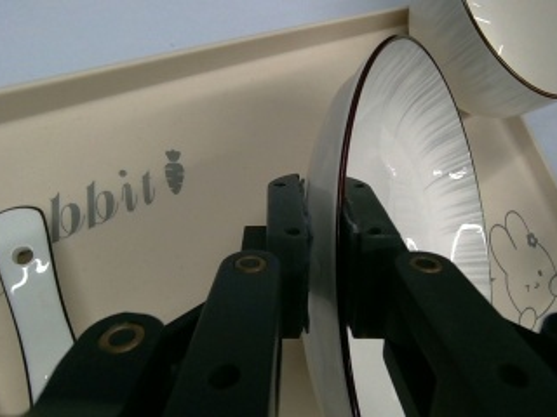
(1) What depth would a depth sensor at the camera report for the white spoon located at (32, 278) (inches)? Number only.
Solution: 5.4
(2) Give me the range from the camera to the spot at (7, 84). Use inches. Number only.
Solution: 6.0
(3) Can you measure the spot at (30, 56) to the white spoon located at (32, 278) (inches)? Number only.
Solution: 3.6
